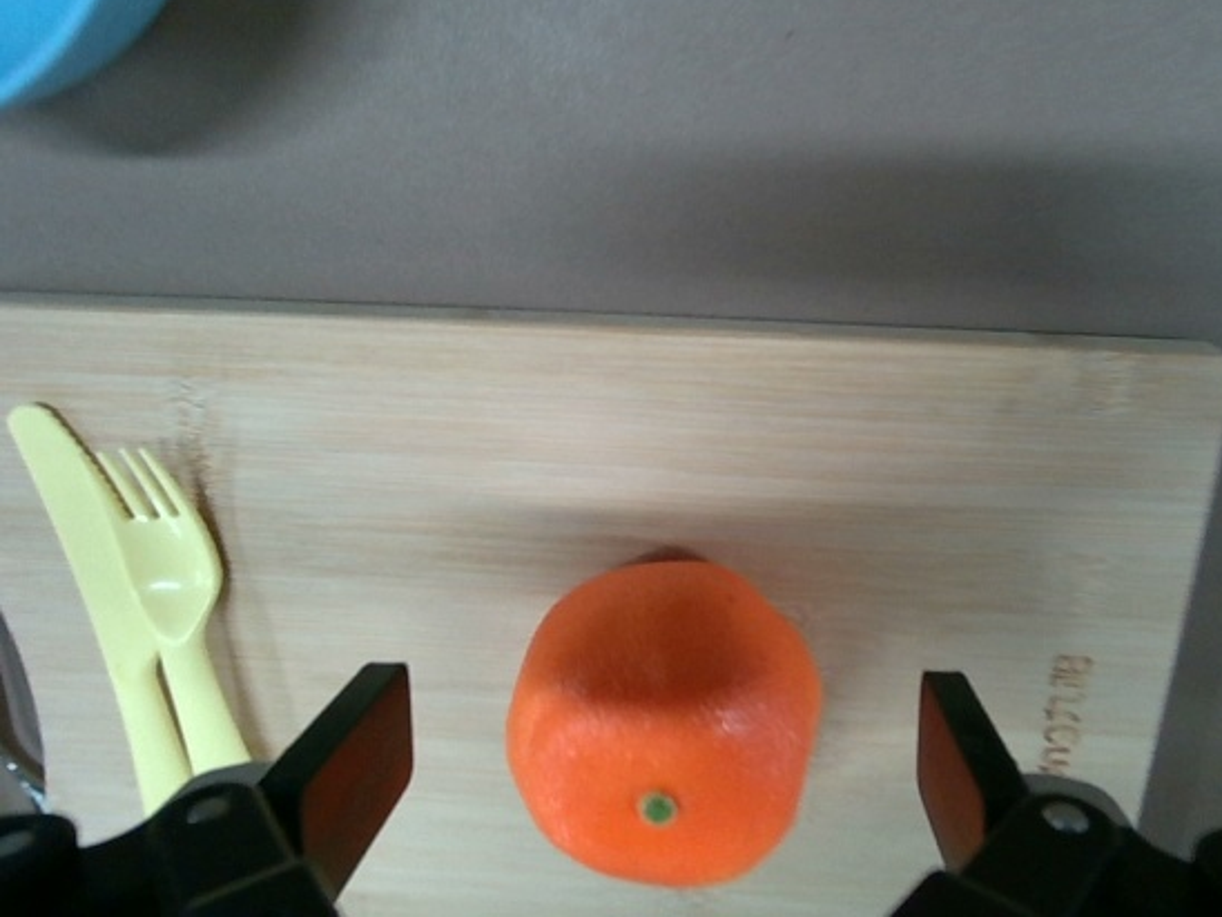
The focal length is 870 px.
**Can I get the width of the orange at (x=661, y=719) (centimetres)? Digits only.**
6.8

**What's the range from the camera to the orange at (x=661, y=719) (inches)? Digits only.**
7.1

